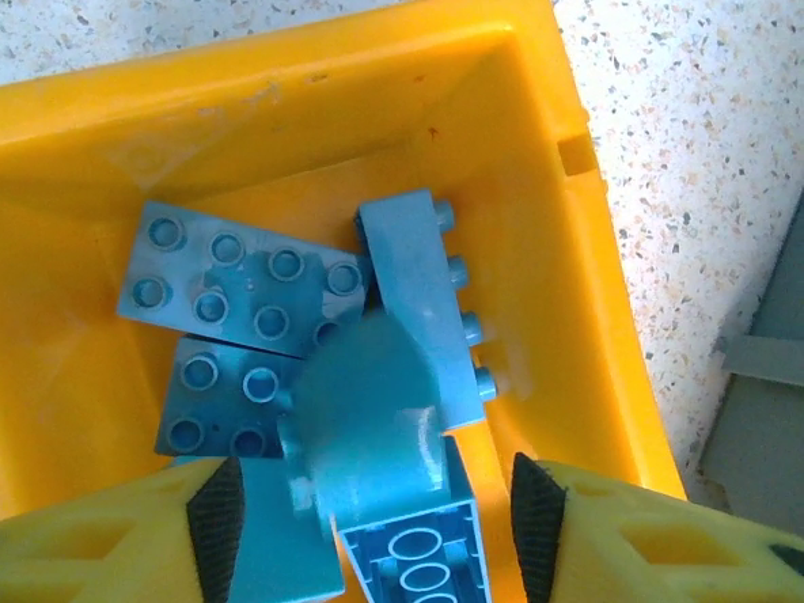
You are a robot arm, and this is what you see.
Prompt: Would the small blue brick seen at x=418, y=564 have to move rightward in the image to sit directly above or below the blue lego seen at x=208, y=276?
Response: no

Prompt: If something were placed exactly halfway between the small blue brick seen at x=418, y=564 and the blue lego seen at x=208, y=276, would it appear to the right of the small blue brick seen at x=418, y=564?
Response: no

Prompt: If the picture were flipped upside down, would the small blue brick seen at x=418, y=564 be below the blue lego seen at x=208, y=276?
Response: no

